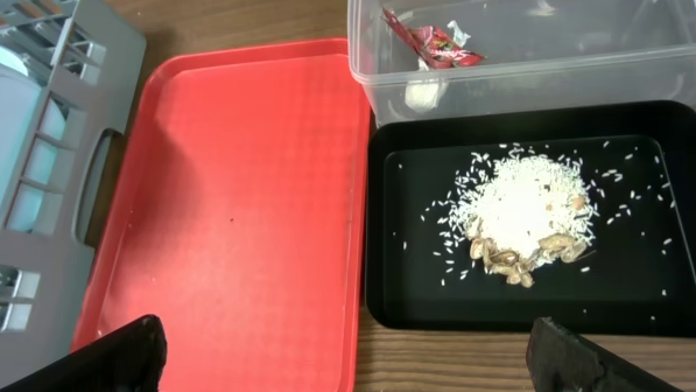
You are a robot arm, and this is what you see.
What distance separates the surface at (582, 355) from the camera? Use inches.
2.9in
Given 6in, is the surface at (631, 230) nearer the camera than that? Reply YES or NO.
NO
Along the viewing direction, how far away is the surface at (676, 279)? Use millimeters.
299mm
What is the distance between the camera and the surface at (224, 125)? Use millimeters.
452mm
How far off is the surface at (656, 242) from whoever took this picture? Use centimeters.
31.0cm
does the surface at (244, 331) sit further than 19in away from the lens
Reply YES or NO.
NO
